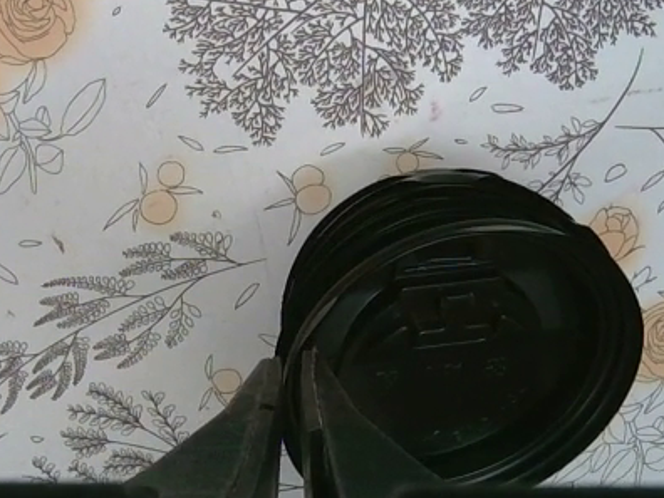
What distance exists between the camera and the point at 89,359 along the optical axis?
20.9 cm

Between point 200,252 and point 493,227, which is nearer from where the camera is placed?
point 493,227

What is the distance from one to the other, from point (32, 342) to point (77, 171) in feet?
0.19

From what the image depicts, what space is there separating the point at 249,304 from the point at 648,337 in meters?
0.13

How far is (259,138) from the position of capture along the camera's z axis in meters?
0.20

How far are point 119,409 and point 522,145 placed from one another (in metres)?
0.15

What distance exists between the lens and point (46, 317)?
206 millimetres

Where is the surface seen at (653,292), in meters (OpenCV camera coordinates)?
(0.101, 0.014, 0.211)

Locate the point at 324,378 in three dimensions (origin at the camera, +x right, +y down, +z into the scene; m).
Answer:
(-0.002, 0.026, 0.130)

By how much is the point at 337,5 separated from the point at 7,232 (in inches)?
4.79

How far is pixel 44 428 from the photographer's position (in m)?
0.21

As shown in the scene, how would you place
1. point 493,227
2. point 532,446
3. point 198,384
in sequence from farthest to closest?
point 198,384 > point 532,446 > point 493,227

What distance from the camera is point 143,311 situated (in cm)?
20.7

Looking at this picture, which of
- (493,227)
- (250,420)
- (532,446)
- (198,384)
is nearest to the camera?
(250,420)

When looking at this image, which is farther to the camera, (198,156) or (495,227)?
(198,156)

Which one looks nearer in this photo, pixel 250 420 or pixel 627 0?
pixel 250 420

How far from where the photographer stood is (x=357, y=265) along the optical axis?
0.521 ft

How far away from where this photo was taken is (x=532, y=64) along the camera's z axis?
198 millimetres

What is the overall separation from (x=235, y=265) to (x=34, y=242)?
6.4 cm

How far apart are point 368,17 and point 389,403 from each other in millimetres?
110

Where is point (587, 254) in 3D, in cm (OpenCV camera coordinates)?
(6.3, 0.1, 16.7)

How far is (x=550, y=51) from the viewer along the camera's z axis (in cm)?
19.8

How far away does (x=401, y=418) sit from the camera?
0.18 meters
